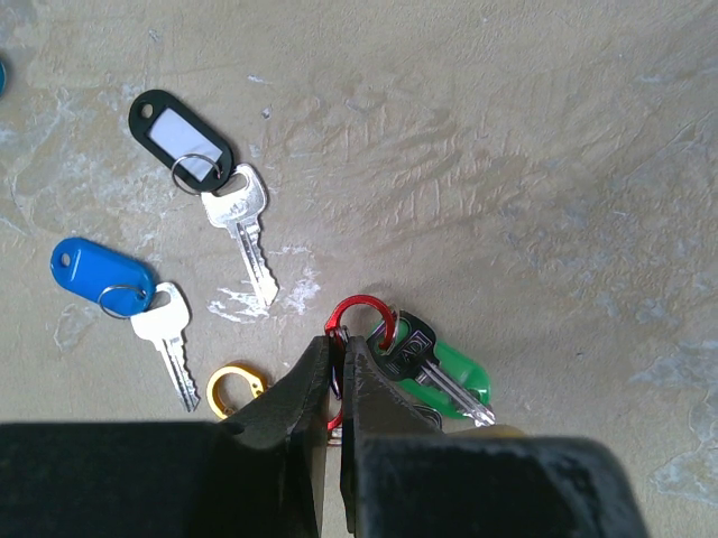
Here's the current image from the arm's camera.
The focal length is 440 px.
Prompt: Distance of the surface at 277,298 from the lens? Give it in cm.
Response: ~16.6 centimetres

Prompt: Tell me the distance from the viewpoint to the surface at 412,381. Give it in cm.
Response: ~15.6 centimetres

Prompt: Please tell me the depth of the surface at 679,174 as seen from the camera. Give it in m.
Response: ~0.138 metres

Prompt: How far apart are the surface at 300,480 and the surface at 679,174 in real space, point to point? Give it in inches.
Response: ~5.8 inches

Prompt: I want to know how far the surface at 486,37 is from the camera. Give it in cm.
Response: ~14.4 centimetres

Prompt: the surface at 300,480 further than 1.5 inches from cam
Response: Yes

